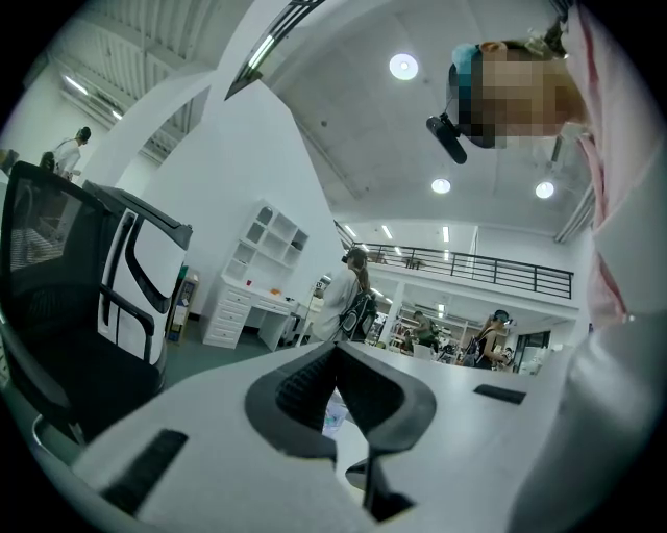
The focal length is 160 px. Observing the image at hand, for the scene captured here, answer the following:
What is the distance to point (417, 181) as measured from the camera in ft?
15.415

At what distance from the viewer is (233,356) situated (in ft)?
4.602

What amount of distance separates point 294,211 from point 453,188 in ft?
16.962

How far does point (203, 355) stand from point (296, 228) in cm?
203.6

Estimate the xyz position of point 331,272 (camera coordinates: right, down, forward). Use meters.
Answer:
(-0.019, 0.175, 3.466)

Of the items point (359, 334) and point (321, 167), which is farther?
point (321, 167)

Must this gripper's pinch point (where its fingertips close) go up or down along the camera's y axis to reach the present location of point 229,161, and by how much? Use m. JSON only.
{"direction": "up", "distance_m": 1.416}

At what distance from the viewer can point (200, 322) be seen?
1584mm

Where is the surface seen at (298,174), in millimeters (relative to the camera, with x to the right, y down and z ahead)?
(-585, -1547, 2444)

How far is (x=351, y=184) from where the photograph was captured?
602.0cm

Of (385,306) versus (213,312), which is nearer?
(213,312)

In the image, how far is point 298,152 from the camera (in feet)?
7.730

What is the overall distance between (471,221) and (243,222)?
6.769 meters

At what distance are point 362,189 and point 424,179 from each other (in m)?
2.479

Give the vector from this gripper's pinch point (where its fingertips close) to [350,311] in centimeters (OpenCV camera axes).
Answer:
(14.2, 34.5, 116.6)

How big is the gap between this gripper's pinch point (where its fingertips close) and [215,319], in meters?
1.853

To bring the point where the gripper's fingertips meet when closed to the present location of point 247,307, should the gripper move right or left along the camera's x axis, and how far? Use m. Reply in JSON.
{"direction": "left", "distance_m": 0.984}

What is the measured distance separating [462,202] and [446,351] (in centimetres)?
480.9

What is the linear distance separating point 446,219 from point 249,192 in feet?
20.024

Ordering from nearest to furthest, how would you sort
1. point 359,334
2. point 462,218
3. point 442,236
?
1. point 359,334
2. point 462,218
3. point 442,236

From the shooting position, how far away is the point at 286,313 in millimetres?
2070

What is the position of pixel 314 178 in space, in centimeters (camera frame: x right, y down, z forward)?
(-34.6, -160.7, 270.6)

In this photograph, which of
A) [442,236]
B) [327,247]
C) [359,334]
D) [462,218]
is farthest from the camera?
[442,236]

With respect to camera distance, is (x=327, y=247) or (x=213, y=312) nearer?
(x=213, y=312)

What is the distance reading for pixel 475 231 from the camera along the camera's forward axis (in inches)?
183.41

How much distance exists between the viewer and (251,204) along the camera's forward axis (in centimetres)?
199.1

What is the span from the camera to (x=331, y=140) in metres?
4.607
